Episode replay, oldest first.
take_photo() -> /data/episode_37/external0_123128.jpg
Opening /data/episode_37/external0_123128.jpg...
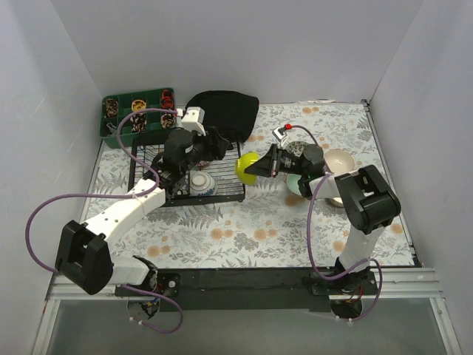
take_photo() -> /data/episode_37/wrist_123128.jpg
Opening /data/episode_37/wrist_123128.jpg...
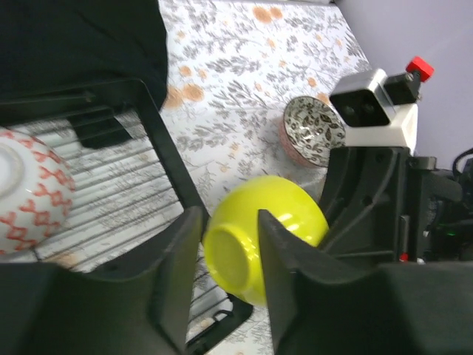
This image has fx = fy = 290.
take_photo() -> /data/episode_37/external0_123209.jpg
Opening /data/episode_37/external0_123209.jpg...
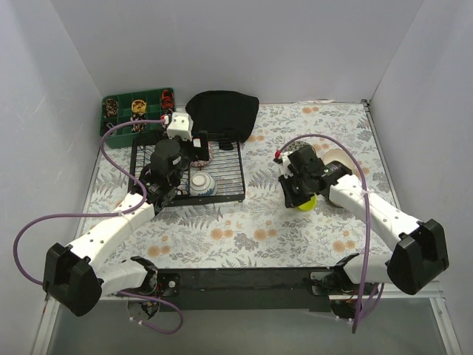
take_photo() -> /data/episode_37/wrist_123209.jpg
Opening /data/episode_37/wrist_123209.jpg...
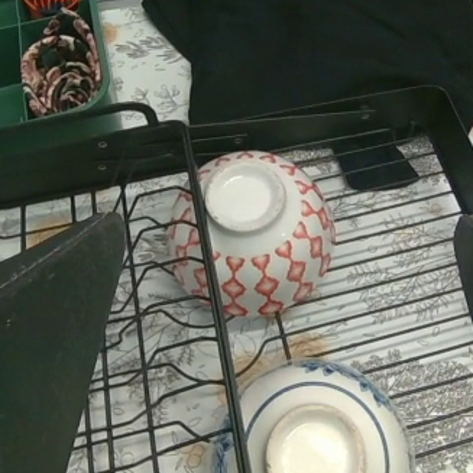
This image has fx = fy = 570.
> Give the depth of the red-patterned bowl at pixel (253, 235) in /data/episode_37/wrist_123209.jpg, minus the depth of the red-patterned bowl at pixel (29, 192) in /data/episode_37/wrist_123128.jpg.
106 millimetres.
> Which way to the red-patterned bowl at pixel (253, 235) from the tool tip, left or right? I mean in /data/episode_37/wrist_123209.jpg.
Left.
